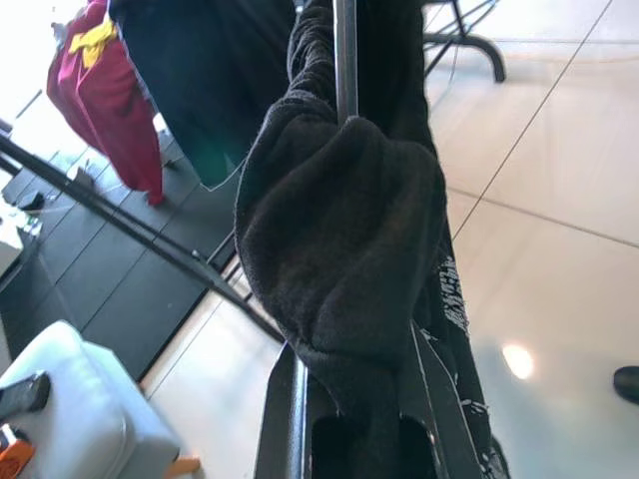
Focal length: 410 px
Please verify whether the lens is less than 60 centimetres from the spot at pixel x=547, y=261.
No
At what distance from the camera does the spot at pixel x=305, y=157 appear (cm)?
8.1 centimetres
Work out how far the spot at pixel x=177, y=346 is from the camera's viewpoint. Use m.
1.326 metres
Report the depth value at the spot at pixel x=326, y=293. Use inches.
2.6 inches
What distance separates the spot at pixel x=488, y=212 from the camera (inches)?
38.4 inches
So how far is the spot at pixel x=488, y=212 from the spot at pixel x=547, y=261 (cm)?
18.6 centimetres
